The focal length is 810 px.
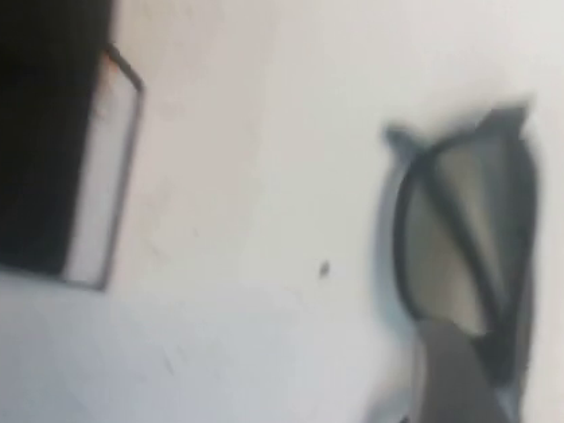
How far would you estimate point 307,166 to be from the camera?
271 mm

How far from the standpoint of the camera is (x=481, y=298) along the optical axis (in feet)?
0.860

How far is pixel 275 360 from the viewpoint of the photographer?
0.870 feet

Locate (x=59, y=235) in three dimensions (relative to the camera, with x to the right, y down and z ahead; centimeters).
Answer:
(-6.7, 0.7, 24.4)

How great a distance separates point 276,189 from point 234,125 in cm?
2.6

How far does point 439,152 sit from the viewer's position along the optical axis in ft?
0.880

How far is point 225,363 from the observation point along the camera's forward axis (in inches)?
10.48

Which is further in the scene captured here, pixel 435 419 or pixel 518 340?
pixel 518 340

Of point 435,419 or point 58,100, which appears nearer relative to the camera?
point 435,419

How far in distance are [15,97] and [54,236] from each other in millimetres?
44

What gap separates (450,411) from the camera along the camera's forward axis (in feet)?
0.290

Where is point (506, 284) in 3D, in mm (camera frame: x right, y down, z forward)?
(72, 24, 262)

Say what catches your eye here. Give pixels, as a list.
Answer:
- glasses [469, 229]

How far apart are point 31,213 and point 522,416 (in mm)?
165

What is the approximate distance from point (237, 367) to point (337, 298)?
40 mm

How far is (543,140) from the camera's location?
0.872 ft

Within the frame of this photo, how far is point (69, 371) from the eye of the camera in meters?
0.270
